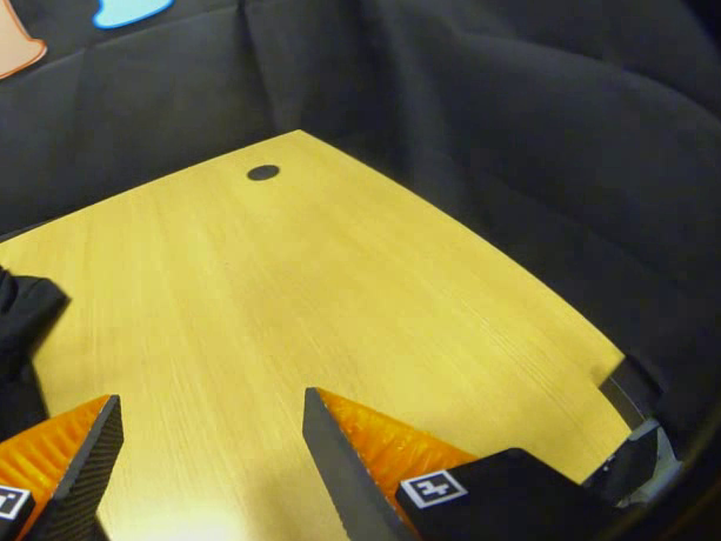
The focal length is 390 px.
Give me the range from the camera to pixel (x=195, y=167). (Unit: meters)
about 0.656 m
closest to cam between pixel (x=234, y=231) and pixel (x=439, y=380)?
pixel (x=439, y=380)
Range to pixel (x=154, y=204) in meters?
about 0.552 m
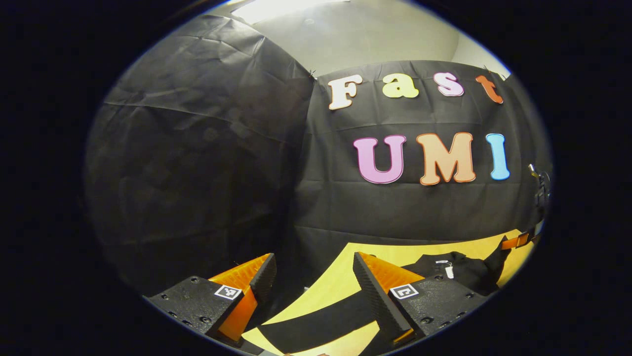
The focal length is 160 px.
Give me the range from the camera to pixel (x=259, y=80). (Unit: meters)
about 0.521 m
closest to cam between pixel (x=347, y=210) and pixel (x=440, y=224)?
pixel (x=440, y=224)
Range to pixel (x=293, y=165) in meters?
about 0.914 m
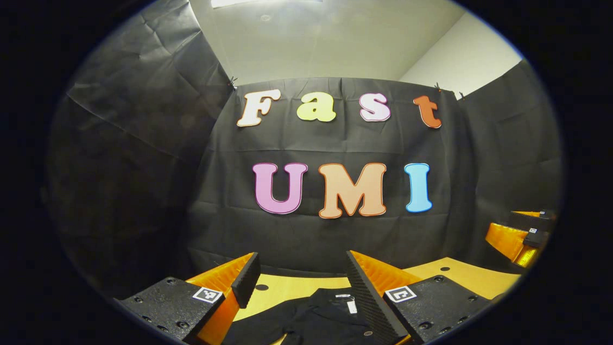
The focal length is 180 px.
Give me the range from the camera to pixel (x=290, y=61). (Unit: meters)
about 1.825 m
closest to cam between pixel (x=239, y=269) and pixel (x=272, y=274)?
pixel (x=239, y=269)
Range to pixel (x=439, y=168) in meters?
about 0.721 m
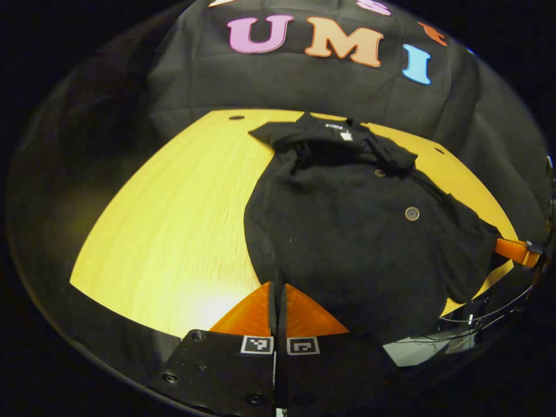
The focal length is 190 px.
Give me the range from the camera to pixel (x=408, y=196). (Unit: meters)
about 0.234 m
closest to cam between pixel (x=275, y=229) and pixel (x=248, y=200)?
pixel (x=275, y=229)
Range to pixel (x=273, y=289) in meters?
about 0.127 m
